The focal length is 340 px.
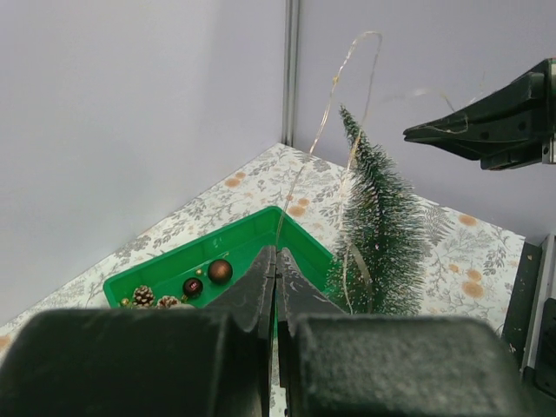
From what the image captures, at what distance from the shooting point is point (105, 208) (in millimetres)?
653

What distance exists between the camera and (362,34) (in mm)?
796

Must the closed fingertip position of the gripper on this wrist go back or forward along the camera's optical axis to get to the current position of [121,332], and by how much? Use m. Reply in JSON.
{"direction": "back", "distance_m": 0.117}

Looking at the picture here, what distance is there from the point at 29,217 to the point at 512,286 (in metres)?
0.887

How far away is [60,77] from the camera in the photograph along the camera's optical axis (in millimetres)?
496

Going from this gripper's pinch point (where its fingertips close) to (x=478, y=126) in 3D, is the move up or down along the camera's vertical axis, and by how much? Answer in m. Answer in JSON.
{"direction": "up", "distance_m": 0.094}

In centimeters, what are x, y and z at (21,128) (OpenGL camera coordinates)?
(-37.1, 12.0, -48.2)

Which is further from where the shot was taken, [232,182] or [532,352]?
[232,182]

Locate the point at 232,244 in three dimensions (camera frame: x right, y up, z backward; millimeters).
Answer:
(-98, -69, -712)

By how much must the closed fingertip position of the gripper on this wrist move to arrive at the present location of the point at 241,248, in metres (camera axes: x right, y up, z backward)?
(-0.079, -0.058, -0.573)

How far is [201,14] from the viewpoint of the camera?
0.649m

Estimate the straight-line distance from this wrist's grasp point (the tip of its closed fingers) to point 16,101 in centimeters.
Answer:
50.9

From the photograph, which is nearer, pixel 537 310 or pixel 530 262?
pixel 537 310

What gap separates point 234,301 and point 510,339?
2.219 ft

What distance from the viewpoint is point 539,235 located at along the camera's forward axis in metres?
0.798

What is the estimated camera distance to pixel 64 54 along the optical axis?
48.8cm

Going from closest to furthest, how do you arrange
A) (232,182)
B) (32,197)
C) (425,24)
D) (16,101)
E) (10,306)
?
(16,101)
(32,197)
(10,306)
(425,24)
(232,182)

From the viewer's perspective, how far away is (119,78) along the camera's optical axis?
0.571 meters

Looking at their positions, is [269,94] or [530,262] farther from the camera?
[269,94]

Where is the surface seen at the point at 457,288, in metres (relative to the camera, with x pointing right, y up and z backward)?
(0.348, -0.151, -0.656)

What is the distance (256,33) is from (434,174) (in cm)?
56.3

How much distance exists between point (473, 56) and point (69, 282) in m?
0.929

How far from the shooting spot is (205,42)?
68.6 centimetres

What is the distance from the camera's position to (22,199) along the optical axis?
1.706 ft

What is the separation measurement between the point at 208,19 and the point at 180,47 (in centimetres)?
8.6

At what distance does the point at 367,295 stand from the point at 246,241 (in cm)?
41.5

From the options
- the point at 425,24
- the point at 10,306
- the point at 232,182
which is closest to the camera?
the point at 10,306
